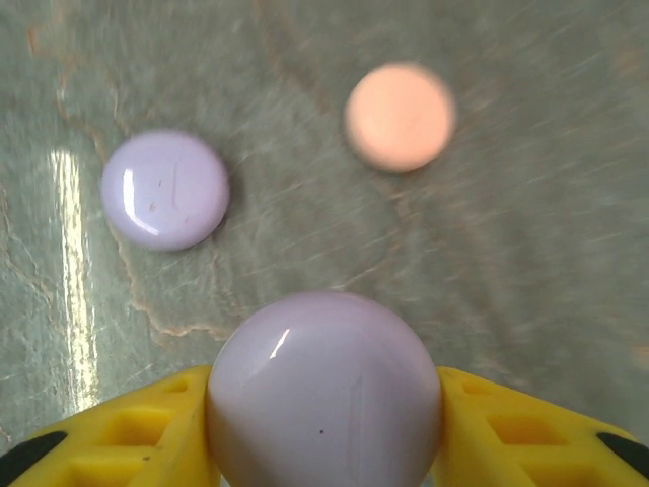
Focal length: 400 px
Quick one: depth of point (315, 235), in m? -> I'd estimate 0.182m.
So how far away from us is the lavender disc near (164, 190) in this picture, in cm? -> 15.6cm.
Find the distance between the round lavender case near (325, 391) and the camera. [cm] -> I'd estimate 7.5cm.
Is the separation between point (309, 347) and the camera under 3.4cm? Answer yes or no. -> No.
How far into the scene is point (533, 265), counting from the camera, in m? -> Depth: 0.198m.
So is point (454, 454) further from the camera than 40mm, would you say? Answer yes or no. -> Yes.
